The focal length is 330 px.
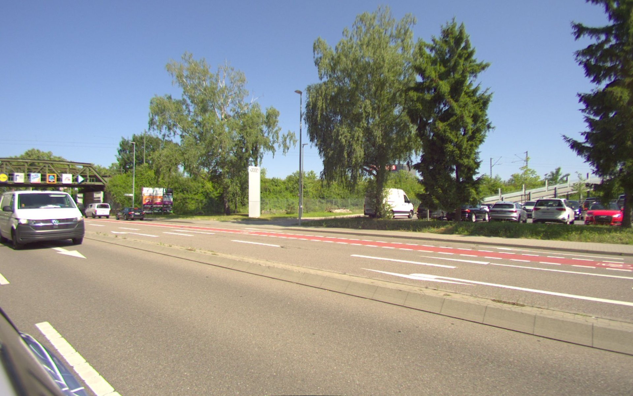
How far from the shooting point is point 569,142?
17.0 metres

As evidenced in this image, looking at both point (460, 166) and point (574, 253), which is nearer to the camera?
point (574, 253)

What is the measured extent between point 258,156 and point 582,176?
49627mm

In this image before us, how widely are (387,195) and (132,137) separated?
64.6 meters

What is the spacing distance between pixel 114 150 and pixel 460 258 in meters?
80.0

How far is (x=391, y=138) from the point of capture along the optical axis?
68.3 feet

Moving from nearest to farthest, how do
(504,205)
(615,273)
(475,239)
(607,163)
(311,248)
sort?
(615,273), (311,248), (475,239), (607,163), (504,205)

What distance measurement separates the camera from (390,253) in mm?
10547

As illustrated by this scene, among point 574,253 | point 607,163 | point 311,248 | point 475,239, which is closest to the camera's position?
point 311,248

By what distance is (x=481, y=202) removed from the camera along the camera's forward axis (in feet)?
61.3

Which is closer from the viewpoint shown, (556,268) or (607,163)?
(556,268)

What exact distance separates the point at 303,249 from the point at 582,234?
1328 centimetres

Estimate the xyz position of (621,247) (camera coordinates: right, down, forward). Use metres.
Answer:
(11.99, 1.90, 12.72)

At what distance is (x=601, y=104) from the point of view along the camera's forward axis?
15571mm

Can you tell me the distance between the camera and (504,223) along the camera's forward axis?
1950 centimetres

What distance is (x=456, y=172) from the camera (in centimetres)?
1908

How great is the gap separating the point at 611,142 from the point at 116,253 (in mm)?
19918

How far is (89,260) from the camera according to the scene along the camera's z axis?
844 centimetres

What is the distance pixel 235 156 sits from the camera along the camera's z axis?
3816 centimetres

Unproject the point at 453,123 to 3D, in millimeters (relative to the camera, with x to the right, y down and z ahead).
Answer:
(7579, -3821, 17618)

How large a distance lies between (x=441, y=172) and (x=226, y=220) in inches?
868

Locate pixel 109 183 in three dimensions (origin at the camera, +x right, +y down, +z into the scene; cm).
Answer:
(-3308, -211, 5377)

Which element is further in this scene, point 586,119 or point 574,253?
point 586,119
